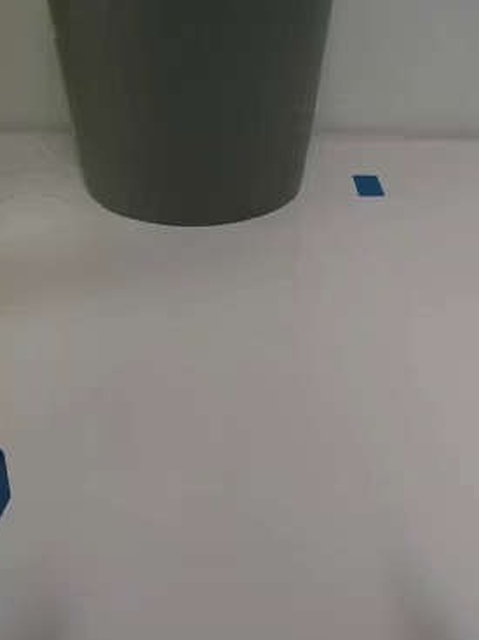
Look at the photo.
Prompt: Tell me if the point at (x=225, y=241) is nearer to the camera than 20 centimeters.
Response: no

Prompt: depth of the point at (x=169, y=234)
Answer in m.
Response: 0.428 meters

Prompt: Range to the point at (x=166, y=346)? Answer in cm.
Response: 33.2 centimeters

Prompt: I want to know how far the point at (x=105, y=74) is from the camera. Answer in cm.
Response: 38.6 centimeters

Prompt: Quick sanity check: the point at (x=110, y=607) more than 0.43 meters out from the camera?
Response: no

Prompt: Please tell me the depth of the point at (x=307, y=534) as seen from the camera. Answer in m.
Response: 0.246 meters

